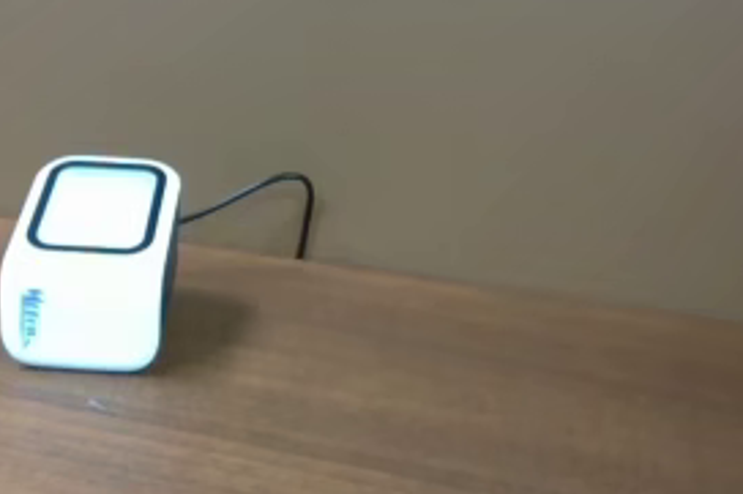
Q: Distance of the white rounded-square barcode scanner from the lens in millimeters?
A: Estimated at 482 mm.
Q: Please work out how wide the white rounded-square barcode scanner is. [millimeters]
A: Something like 93 mm.
